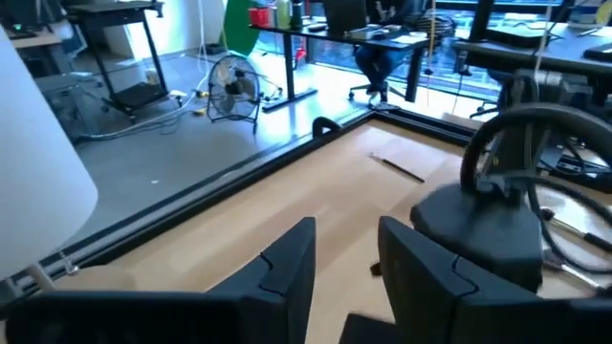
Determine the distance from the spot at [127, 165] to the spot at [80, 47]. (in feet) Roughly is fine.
6 ft
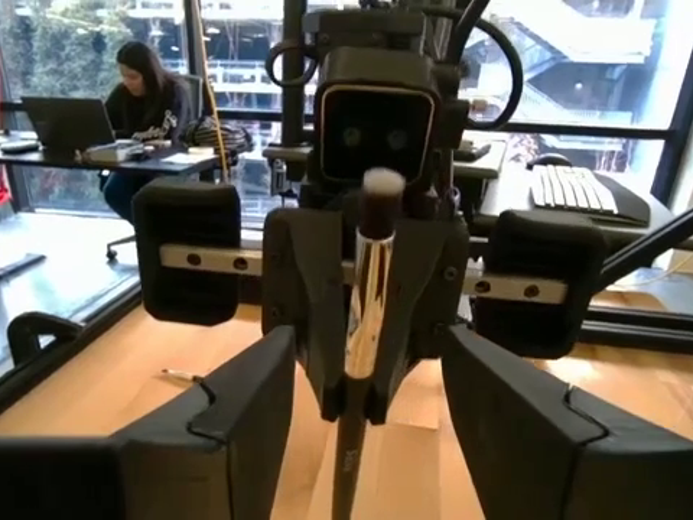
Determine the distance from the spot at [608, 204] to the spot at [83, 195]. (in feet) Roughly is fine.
11 ft
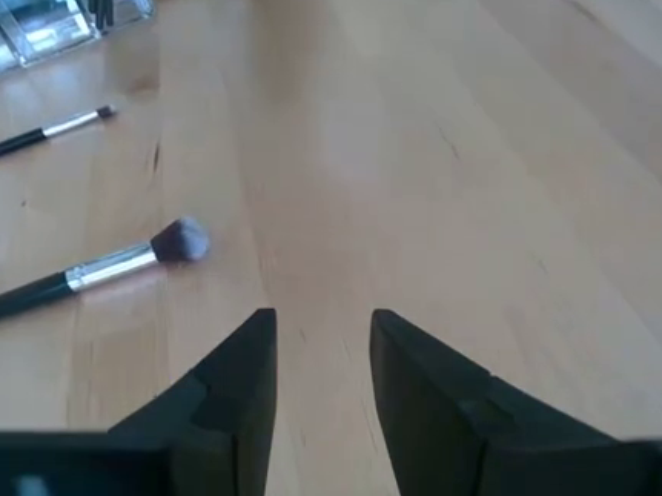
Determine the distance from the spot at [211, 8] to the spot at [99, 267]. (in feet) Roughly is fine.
1 ft
